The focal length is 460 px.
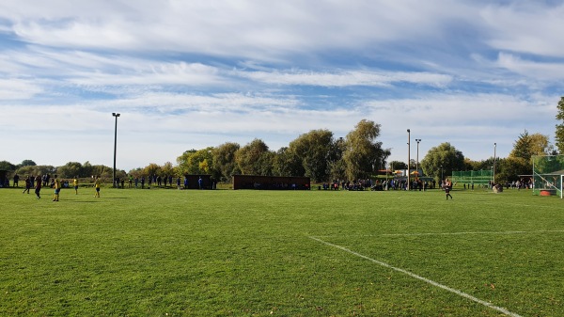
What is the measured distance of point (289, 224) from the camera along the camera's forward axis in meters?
15.1

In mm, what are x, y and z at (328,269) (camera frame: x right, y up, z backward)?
(826, -1970, -8219)

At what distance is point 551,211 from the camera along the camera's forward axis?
896 inches

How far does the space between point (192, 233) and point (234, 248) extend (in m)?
2.74

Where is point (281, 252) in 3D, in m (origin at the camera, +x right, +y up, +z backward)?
(-0.01, -1.98, -9.77)

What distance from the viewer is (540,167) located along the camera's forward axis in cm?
4478

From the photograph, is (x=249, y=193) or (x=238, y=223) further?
(x=249, y=193)

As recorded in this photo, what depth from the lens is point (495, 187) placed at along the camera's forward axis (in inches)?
2046

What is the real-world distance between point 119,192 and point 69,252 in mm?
32800

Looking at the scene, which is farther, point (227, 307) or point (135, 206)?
point (135, 206)

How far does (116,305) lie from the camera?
5941mm

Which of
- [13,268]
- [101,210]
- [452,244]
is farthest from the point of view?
[101,210]

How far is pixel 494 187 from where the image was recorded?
52.6 meters

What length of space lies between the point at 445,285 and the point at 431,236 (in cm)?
569

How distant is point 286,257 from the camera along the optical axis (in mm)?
9266

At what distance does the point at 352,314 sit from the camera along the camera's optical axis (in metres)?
5.71

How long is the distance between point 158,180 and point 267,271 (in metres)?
51.9

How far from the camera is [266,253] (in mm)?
9609

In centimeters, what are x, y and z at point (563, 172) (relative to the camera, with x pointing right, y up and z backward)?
(2526, -127, -4153)

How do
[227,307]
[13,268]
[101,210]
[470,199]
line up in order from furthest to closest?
[470,199] → [101,210] → [13,268] → [227,307]

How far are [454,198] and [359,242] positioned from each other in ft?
87.0

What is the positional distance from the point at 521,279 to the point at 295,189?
5428 cm

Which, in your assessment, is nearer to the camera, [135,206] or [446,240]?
[446,240]
